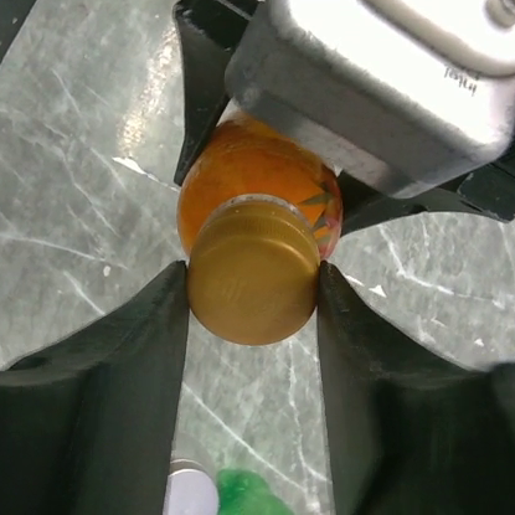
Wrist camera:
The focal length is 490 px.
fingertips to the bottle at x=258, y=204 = 0.9 inches
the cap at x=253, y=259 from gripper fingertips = 0.6 inches
